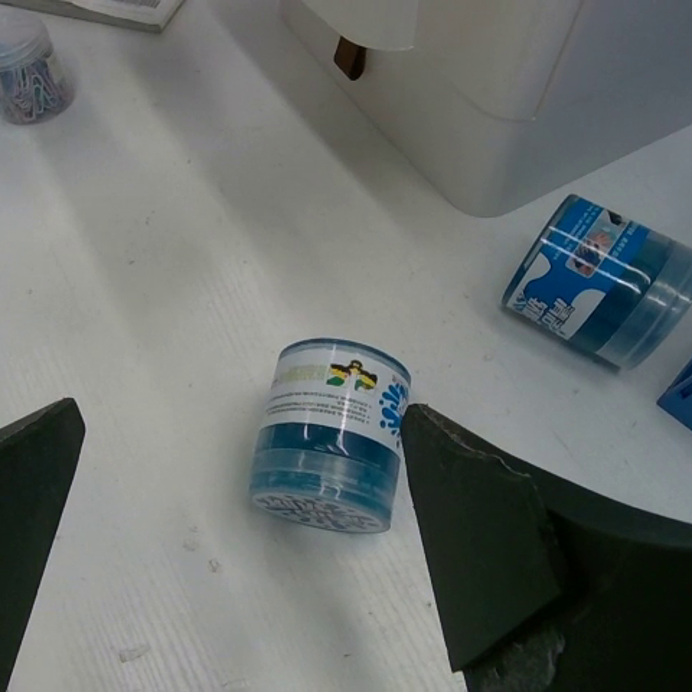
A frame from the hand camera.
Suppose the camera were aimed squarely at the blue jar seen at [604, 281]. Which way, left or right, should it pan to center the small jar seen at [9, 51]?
left
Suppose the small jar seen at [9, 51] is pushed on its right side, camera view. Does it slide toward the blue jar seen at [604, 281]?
no
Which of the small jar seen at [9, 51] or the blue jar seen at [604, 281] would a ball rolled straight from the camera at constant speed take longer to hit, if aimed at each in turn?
the small jar
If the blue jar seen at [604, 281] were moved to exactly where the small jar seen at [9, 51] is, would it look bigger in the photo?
no
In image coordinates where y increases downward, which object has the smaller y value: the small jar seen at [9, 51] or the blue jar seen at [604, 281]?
the small jar
